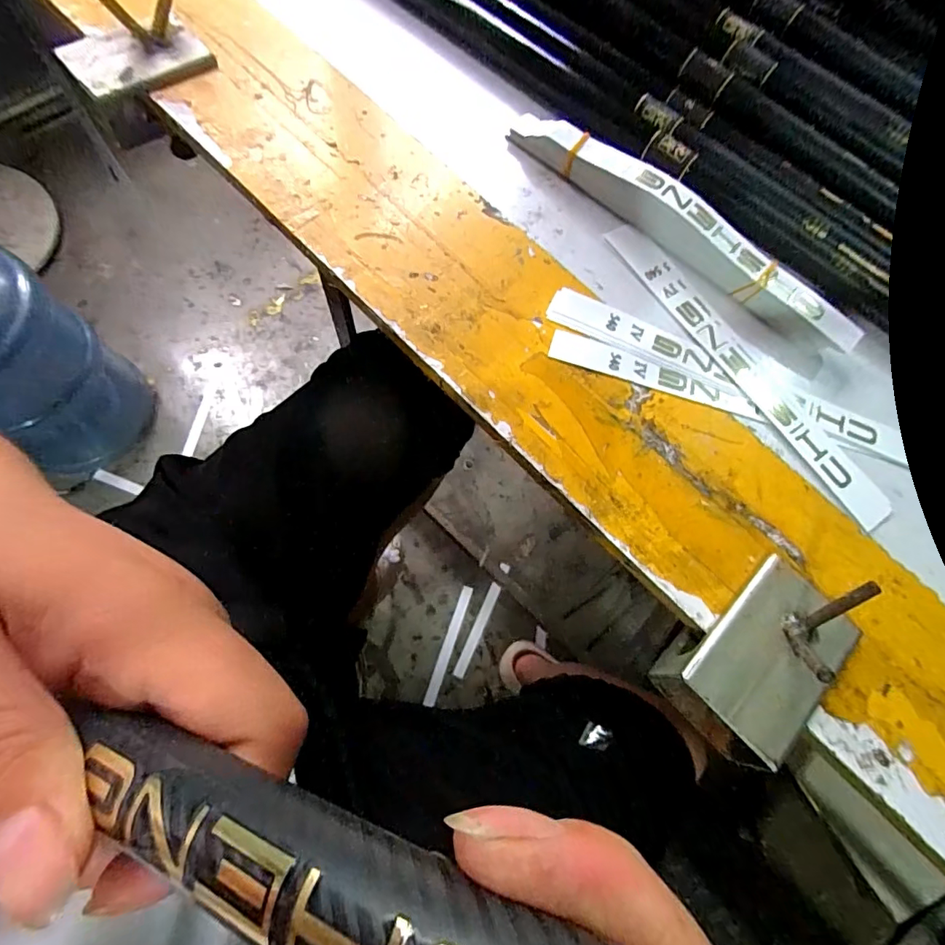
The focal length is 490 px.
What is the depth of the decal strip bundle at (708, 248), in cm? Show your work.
Edge pixels: (529, 116), (856, 346)
Physical size ≈ 24.5 cm
Size in pixels = √((856 - 529)² + (346 - 116)²) = 400 px
Depth = focal length × physical size / size in pixels = 490 × 24.5 / 400 = 30.0 cm
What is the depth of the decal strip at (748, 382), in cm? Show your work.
Edge pixels: (619, 229), (882, 522)
Physical size ≈ 23.6 cm
Size in pixels = √((882 - 619)² + (522 - 229)²) = 394 px
Depth = focal length × physical size / size in pixels = 490 × 23.6 / 394 = 29.4 cm
